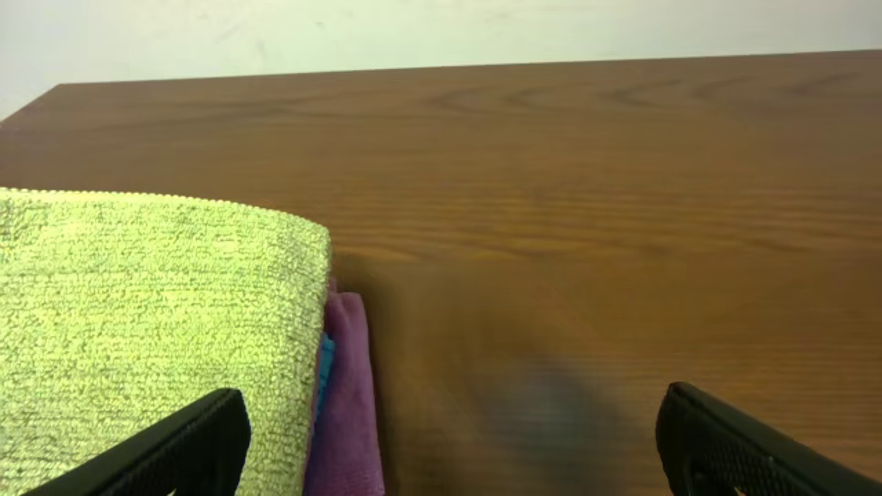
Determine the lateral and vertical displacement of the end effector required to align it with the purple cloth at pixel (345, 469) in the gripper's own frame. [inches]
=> It's 1.7 in to the left and 4.1 in down.
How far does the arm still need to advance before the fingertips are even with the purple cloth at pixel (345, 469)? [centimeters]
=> Approx. 6.5 cm.
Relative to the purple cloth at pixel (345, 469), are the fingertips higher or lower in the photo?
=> In the photo, the fingertips appear higher than the purple cloth at pixel (345, 469).
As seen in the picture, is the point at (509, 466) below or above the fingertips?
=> The point at (509, 466) appears below the fingertips in the picture.
